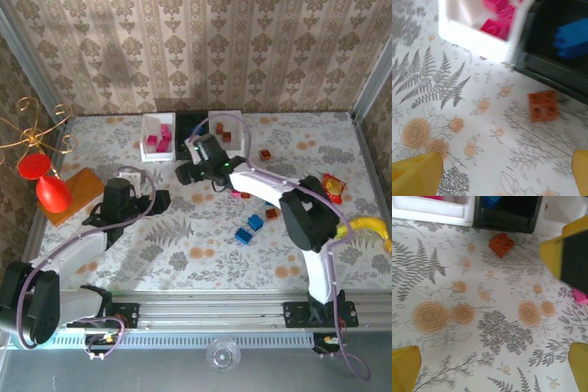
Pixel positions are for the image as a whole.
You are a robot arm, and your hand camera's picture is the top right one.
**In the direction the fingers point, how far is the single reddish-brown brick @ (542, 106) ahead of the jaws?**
~9.0 cm

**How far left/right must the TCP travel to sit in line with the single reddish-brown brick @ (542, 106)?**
Right 4.2 cm

